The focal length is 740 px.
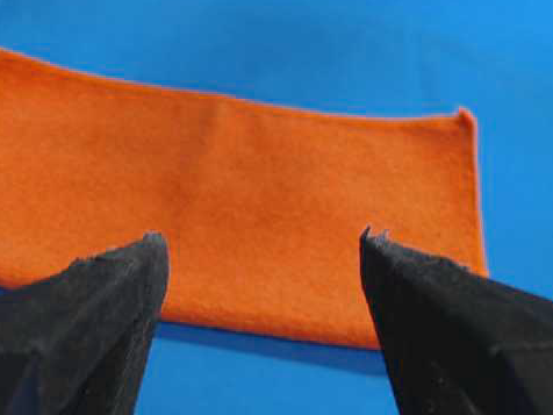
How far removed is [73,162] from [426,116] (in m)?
0.214

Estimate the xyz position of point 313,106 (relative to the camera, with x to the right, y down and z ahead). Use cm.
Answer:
(2.3, -6.2, 45.9)

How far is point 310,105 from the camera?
459mm

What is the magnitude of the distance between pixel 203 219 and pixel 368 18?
0.228m

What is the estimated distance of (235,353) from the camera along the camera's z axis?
1.134 feet

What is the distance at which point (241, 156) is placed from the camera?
41.0 cm

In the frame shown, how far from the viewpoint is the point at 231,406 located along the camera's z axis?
1.081 ft

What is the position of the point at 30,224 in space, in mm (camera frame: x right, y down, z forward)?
(-123, 9, 365)

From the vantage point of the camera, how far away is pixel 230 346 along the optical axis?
0.347 metres

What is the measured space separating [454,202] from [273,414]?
0.160m

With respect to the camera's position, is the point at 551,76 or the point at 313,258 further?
the point at 551,76

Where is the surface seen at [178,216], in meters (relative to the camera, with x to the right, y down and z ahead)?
(-0.050, 0.005, 0.375)

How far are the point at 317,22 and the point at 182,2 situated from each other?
0.308 ft

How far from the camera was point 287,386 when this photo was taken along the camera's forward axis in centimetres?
33.9

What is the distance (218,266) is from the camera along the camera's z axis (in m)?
0.355

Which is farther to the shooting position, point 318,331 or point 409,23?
point 409,23

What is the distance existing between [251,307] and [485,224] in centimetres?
15.0

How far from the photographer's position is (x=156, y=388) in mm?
330

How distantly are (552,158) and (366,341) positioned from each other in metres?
0.191

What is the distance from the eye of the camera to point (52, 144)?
15.81 inches

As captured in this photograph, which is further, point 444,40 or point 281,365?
point 444,40
